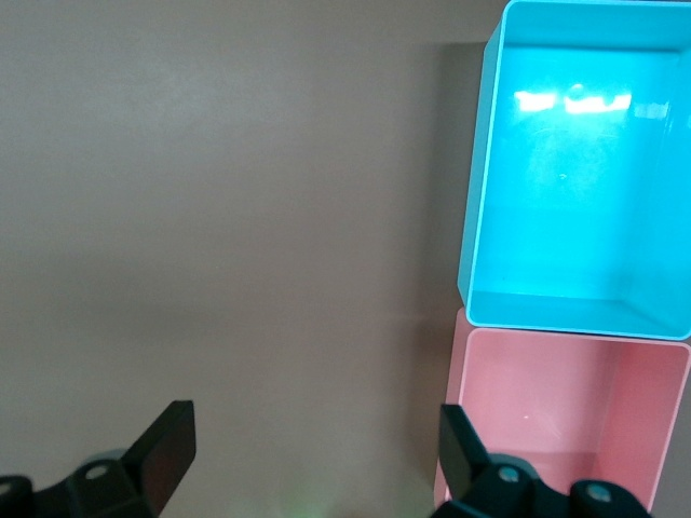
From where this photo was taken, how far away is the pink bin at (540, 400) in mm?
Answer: about 572 mm
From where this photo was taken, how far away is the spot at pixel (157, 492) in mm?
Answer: about 120 mm
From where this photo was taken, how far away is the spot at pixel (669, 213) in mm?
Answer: about 472 mm
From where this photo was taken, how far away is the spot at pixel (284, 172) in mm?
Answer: about 521 mm
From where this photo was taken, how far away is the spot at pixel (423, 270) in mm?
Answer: about 540 mm
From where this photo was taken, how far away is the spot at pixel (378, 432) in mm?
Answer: about 597 mm
